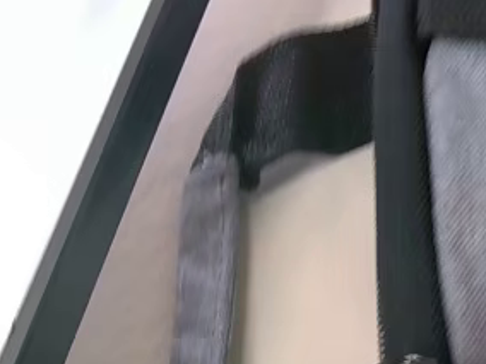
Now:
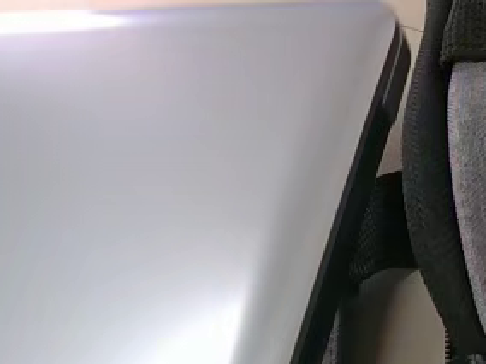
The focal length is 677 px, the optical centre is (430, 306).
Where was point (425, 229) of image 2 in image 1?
moved
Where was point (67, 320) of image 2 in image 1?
out of view
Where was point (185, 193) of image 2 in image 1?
out of view
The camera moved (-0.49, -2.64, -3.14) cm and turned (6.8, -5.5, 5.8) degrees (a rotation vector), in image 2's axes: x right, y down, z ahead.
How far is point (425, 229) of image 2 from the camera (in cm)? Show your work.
Match in image 1: it moved, so can't triangulate
Depth ≈ 11.7 cm
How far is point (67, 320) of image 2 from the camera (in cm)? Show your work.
Match in image 1: out of view, so can't triangulate
Depth ≈ 11.7 cm
